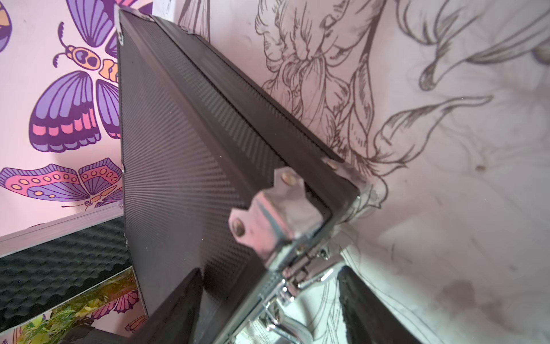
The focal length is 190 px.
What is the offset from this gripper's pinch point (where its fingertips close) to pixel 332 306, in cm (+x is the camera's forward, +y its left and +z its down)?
(2.4, -3.8, 2.9)

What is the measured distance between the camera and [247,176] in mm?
64

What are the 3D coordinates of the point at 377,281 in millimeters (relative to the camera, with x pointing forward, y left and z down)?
(97, -55, 53)

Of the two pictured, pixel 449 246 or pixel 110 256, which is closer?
pixel 449 246

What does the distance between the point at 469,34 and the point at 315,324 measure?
6.29 inches

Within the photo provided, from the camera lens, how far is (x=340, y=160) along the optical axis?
9.9 centimetres

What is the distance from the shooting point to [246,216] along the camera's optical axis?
2.45 inches

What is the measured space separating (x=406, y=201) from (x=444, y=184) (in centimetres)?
1.5

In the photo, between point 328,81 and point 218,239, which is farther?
point 328,81

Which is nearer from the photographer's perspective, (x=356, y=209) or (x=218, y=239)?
(x=218, y=239)

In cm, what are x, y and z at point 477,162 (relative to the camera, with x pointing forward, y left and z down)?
(6.7, -7.3, -0.2)

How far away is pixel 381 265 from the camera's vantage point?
95mm

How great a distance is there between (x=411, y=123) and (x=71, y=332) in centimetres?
72.5

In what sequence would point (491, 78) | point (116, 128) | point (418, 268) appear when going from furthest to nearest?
point (116, 128) > point (418, 268) > point (491, 78)

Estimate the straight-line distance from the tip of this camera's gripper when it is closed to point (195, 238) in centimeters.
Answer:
4.2

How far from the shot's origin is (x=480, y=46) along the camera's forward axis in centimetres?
6.3

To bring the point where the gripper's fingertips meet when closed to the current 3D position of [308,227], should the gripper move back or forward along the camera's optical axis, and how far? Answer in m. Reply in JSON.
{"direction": "back", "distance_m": 0.039}

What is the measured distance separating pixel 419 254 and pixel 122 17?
8.53 inches

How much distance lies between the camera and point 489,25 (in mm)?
61

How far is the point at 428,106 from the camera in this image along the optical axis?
74mm

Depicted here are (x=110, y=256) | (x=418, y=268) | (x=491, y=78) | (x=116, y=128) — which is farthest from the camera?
(x=110, y=256)

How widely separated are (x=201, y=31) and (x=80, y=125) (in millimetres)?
330

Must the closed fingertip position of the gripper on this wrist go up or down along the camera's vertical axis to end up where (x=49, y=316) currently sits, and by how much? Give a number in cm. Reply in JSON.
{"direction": "down", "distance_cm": 30.7}

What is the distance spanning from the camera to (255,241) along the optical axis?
2.38 inches

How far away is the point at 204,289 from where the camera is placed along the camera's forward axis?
0.096 metres

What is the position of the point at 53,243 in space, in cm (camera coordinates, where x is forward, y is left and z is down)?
(30.6, 34.3, 11.0)
